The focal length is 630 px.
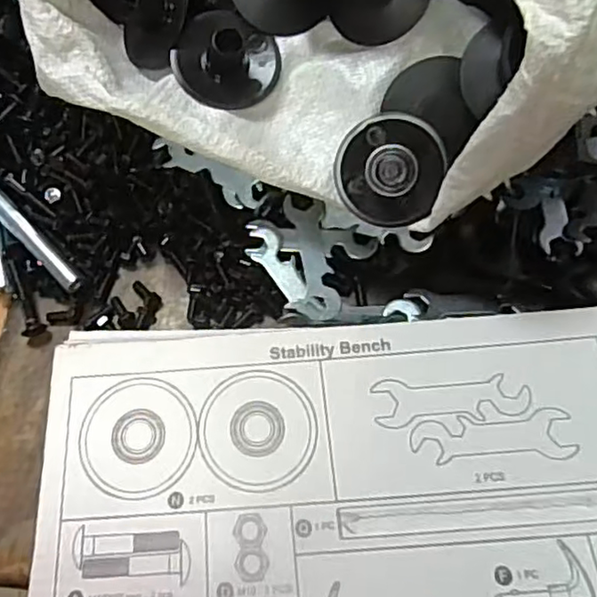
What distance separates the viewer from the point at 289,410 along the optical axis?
15.73 inches

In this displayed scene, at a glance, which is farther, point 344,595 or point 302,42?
point 302,42

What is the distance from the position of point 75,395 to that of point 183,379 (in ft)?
0.230

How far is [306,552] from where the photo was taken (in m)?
0.364

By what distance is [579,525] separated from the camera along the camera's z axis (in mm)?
373

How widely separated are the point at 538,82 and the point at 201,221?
25.2cm

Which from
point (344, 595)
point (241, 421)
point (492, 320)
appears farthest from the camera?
point (492, 320)

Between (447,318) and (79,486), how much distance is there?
0.259 m

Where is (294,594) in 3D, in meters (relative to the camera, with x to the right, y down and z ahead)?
(-0.003, 0.161, 0.355)

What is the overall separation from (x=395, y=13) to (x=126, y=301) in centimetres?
27.2

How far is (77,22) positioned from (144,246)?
16.2cm

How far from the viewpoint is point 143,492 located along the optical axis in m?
0.378

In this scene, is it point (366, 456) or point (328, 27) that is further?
point (328, 27)

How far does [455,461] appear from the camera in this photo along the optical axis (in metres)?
0.388

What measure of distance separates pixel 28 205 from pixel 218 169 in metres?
0.147

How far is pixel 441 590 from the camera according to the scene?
35.9cm

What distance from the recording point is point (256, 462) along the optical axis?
38.5cm

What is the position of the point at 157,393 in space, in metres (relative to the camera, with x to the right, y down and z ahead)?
(-0.091, 0.060, 0.403)

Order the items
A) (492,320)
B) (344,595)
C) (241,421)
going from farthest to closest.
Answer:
(492,320) → (241,421) → (344,595)

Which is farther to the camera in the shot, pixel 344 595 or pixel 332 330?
pixel 332 330

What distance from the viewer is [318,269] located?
17.68 inches

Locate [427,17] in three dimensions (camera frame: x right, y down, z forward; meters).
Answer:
(0.082, -0.182, 0.410)

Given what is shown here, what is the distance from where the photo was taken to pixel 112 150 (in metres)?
0.470
